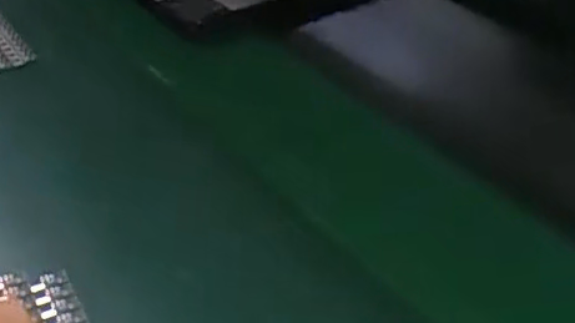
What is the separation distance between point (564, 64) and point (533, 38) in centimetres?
9.1

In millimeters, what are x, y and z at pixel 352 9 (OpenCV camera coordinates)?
(58, -142, 712)

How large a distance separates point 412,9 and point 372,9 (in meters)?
0.043

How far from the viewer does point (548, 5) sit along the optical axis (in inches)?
32.94

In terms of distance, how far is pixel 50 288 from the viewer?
0.369 m

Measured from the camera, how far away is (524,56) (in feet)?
2.756

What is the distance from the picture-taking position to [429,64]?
30.94 inches

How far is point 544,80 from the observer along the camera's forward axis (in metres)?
0.889

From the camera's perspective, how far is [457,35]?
0.771 m

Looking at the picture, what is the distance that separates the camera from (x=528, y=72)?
86.1 cm

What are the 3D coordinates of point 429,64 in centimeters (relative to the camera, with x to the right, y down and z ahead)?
(14.3, -9.9, 78.6)

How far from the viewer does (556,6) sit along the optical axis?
85.0 cm

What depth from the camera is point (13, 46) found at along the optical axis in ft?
1.851

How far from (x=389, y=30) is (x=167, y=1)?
0.227 metres

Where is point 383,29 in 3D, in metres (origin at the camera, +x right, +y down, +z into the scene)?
(0.091, -0.128, 0.744)
